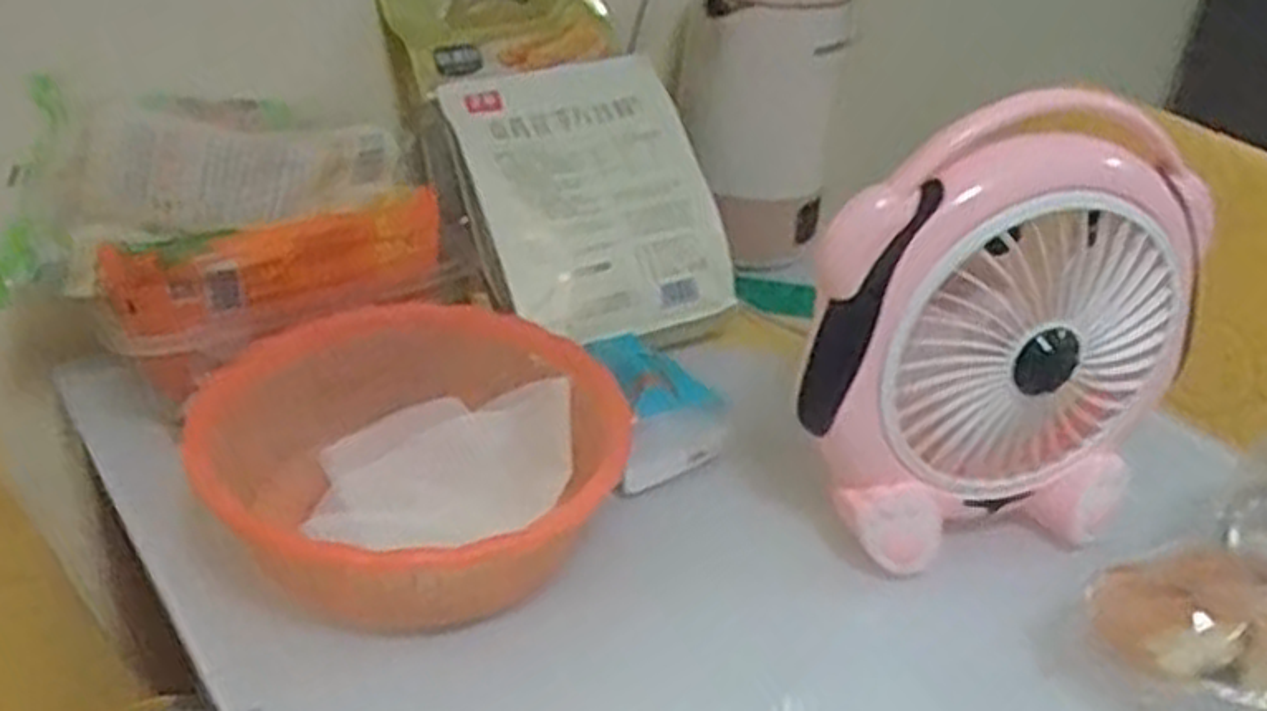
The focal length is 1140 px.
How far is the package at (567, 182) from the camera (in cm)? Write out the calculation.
Edges: (582, 62), (656, 345)
Actual size ≈ 22.1 cm
Apparent size = sqrt((656 - 582)^2 + (345 - 62)^2) = 293 px
Depth = focal length * actual size / apparent size = 1140 * 22.1 / 293 = 86.0 cm
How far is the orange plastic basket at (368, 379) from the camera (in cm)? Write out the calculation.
Edges: (182, 454), (629, 454)
Actual size ≈ 26.5 cm
Apparent size = 629 - 182 = 447 px
Depth = focal length * actual size / apparent size = 1140 * 26.5 / 447 = 67.6 cm
